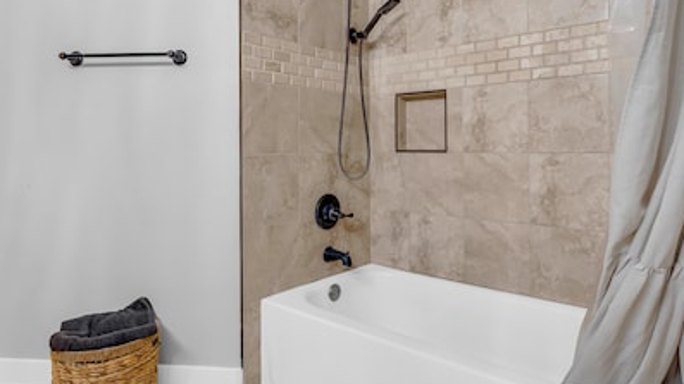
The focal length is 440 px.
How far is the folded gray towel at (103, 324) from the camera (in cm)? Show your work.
Edges: (49, 346), (155, 314)
True span ≈ 40.1 cm
Apparent span = sqrt((155 - 49)^2 + (346 - 314)^2) = 111 px
Depth = focal length * true span / apparent span = 440 * 40.1 / 111 = 159.0 cm
